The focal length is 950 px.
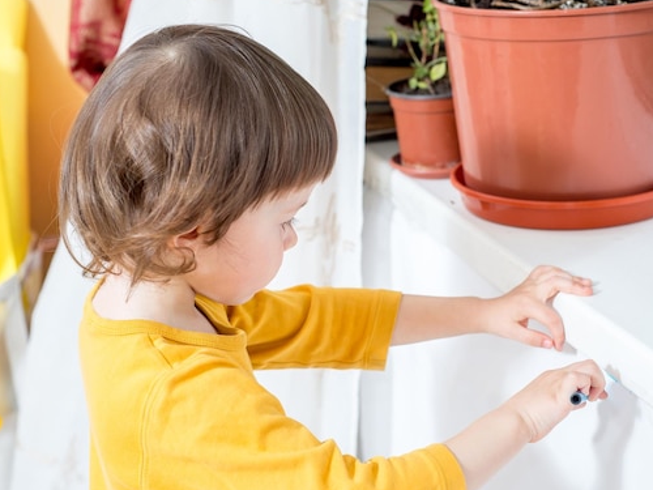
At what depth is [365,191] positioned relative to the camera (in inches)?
49.4

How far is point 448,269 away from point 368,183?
0.21 meters

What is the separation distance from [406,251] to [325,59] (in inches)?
10.2

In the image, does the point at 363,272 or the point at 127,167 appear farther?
the point at 363,272

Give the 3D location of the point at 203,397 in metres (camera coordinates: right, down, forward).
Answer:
(-0.09, 0.11, 0.68)

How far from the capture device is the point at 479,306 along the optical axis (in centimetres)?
89

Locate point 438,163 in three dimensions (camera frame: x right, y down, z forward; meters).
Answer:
(0.13, -0.10, 1.13)

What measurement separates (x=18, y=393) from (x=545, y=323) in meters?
0.88

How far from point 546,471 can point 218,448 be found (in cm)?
42

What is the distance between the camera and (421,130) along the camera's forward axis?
3.67ft

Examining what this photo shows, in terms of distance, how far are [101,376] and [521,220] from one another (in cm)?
45

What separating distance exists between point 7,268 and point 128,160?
2.52 ft

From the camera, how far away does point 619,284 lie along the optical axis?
2.74 ft

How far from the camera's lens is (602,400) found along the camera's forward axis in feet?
2.74

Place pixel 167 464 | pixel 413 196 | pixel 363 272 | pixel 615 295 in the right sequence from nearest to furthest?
pixel 167 464
pixel 615 295
pixel 413 196
pixel 363 272

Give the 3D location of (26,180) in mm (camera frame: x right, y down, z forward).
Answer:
(-457, -97, 1446)

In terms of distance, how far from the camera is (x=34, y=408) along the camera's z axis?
131 cm

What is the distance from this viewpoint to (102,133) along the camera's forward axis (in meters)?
0.71

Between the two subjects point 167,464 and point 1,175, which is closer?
point 167,464

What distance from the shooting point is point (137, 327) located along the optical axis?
0.75 m

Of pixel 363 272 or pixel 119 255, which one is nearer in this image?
pixel 119 255

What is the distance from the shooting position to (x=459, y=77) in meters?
0.97

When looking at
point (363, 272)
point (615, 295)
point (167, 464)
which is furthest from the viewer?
point (363, 272)
